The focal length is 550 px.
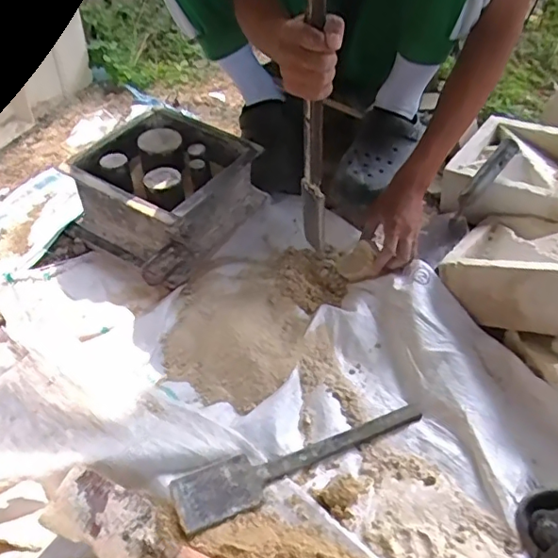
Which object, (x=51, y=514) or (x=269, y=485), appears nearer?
(x=51, y=514)

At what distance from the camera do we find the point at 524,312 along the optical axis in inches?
29.84

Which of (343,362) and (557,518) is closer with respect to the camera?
(557,518)

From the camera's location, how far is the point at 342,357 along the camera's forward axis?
2.545 ft

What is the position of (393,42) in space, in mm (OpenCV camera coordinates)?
(180, -371, 860)

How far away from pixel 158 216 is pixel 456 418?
48.9cm

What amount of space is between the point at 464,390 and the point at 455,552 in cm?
19.8

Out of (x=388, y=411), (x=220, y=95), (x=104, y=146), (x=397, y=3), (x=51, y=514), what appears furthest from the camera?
(x=220, y=95)

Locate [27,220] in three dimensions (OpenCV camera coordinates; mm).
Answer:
(-432, -101, 939)

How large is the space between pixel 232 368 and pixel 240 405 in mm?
50

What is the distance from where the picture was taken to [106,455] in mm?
625

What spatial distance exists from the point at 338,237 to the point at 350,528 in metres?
0.468

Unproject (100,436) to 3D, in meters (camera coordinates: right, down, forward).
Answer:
(-0.214, 0.189, 0.654)

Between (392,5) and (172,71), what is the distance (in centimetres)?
66.6

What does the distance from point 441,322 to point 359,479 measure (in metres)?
0.252

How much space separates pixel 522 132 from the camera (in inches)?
38.97

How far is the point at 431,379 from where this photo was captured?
724 millimetres

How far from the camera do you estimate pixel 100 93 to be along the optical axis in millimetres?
1221

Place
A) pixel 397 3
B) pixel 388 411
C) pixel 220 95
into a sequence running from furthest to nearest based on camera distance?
1. pixel 220 95
2. pixel 397 3
3. pixel 388 411

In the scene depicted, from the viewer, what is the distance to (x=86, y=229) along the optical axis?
0.914 meters

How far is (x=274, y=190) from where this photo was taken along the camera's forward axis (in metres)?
0.998

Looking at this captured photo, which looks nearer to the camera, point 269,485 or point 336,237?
point 269,485

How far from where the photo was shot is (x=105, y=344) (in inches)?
30.17
